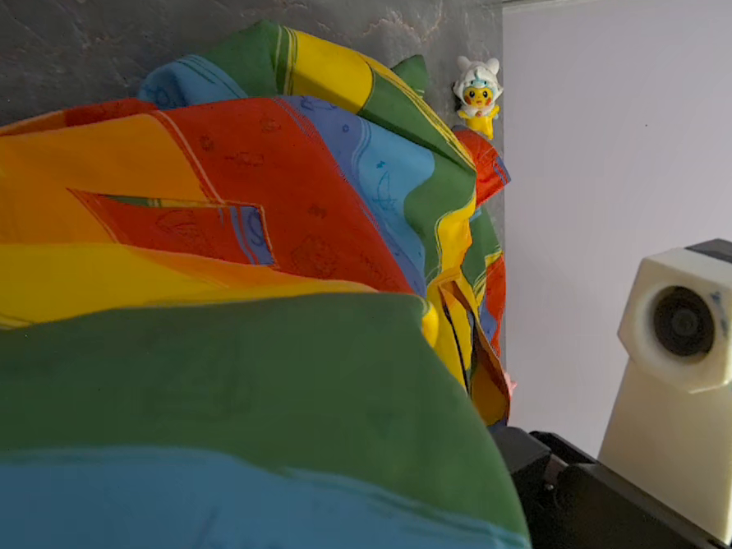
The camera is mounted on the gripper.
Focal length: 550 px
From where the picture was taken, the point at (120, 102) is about 8.9 inches away.
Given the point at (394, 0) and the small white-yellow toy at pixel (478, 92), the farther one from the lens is the small white-yellow toy at pixel (478, 92).
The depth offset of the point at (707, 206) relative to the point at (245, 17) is 13.4 inches.
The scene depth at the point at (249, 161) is 9.5 inches.
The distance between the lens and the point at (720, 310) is 5.1 inches.
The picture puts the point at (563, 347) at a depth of 29.8 inches.
